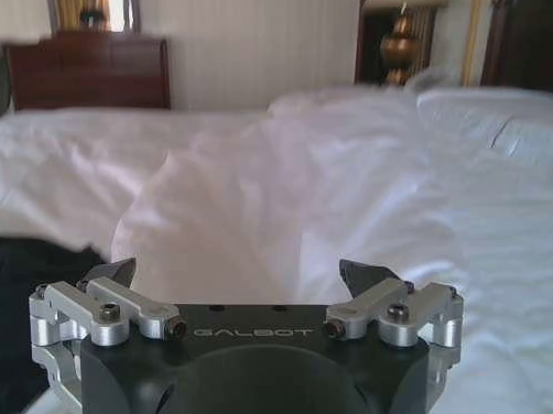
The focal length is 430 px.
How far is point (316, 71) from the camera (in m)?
3.687
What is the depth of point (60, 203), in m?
0.872
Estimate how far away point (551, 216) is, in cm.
86.7
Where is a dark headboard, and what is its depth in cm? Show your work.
Position in the image: (86, 68)
Edge pixels: (10, 71), (168, 70)
Size in pixels = sqrt((168 - 10)**2 + (71 - 70)**2) = 158 px
Physical size ~ 113.4 cm
Distance from the camera = focal length * physical size / size in pixels = 430 * 113.4 / 158 = 308.6 cm
